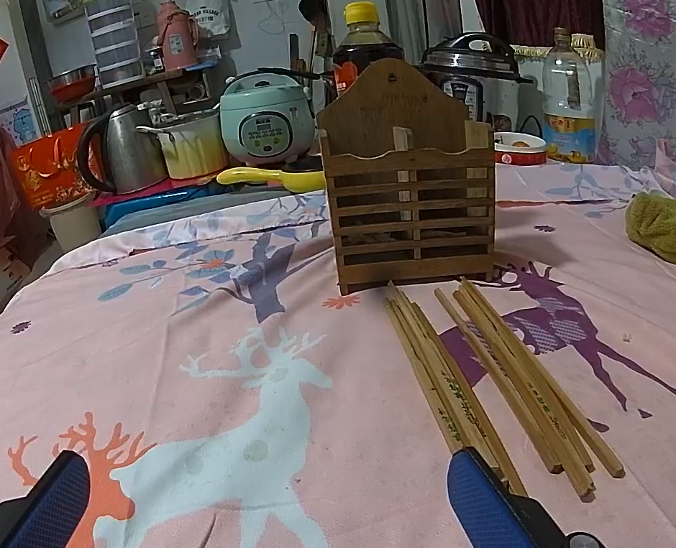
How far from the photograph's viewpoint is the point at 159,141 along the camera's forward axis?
0.995 meters

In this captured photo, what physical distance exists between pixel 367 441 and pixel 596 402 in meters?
0.144

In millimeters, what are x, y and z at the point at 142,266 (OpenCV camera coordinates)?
(-237, -14, 503)

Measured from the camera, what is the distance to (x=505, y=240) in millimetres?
459

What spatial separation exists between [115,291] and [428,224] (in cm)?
32.8

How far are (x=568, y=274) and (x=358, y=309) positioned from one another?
0.201 metres

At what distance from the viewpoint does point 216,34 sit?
2.077m

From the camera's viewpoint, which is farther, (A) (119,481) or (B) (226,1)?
(B) (226,1)

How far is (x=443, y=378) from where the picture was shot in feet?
0.851

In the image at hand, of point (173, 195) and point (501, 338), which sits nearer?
point (501, 338)

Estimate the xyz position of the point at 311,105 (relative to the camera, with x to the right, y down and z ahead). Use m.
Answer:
(-0.053, -0.404, 1.003)

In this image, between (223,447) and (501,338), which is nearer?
(223,447)

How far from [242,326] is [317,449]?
147mm

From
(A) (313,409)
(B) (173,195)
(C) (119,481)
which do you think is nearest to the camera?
(C) (119,481)

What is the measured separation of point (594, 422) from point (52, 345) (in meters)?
0.426

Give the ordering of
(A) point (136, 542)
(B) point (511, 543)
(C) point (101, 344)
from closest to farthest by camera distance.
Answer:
(B) point (511, 543)
(A) point (136, 542)
(C) point (101, 344)

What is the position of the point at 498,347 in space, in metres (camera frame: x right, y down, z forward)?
(0.109, 0.047, 0.282)

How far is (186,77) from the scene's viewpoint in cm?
196.0

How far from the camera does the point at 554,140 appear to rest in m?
0.773

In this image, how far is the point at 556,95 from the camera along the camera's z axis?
2.477 ft

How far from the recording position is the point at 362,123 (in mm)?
392

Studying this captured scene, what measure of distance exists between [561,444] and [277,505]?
14.7cm

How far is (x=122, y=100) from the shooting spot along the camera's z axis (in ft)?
6.286
